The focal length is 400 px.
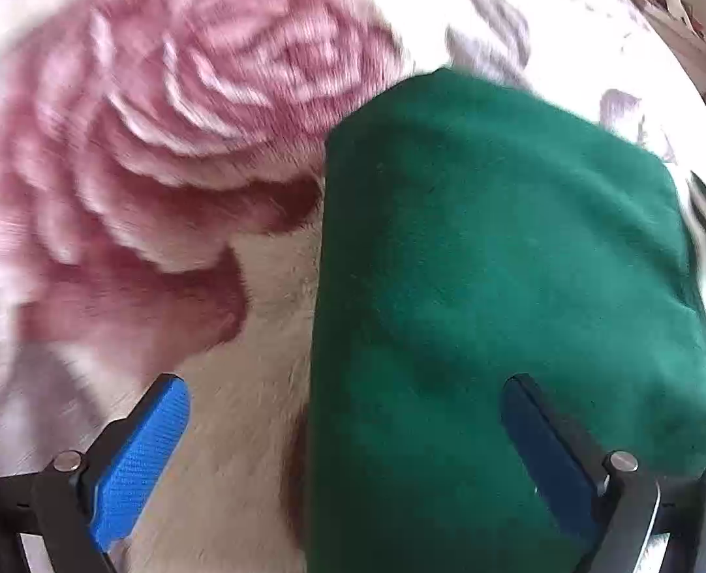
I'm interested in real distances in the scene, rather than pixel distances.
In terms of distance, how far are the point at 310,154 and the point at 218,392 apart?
0.622ft

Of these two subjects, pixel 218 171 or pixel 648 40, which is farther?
pixel 648 40

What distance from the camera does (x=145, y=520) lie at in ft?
0.622

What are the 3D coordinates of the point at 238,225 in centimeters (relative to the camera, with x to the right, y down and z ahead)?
(-8.0, -4.2, 26.8)

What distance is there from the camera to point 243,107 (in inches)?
12.09

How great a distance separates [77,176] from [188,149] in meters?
0.097

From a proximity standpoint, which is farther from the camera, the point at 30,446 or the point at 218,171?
the point at 218,171

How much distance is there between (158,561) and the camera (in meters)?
0.181

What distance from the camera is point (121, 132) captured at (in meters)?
0.276

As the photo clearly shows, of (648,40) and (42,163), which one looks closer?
(42,163)

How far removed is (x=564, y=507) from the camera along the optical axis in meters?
0.073

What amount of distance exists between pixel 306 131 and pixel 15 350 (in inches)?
11.20

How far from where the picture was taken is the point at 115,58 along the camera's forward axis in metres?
0.303

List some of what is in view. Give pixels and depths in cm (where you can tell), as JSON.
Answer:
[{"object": "rose-patterned blanket", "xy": [184, 132], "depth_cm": 28.7}, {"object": "dark green garment", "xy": [504, 313]}]

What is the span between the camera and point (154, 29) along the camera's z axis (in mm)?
326

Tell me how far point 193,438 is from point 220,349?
0.194 feet

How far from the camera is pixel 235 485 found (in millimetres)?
210

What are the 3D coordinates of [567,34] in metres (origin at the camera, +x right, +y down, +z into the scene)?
(0.333, -0.378, 0.454)
